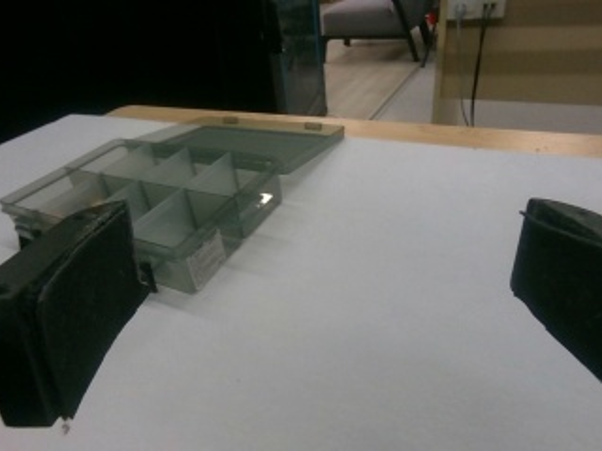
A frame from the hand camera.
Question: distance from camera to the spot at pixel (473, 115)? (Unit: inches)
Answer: About 63.4 in.

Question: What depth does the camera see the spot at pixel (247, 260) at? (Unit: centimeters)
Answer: About 29.9 cm.

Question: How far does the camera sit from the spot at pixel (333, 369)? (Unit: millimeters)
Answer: About 214 mm.

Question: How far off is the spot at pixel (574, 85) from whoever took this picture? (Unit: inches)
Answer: About 52.2 in.

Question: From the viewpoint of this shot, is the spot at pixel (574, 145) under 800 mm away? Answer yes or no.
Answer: Yes.

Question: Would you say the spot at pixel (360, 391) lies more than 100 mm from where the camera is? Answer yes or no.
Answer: Yes.

